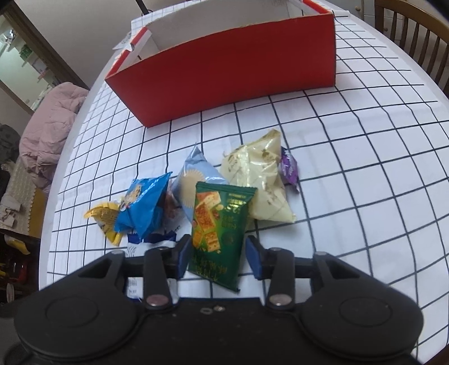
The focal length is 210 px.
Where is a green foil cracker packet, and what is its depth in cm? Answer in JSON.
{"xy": [220, 212], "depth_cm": 15.6}
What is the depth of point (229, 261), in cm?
15.0
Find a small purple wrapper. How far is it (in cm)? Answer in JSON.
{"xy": [289, 165], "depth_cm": 17.7}
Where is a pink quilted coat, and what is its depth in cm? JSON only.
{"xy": [45, 133], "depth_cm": 72.6}
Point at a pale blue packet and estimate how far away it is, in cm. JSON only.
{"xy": [195, 170], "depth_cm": 19.3}
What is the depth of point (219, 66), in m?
0.20
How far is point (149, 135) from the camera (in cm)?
28.8
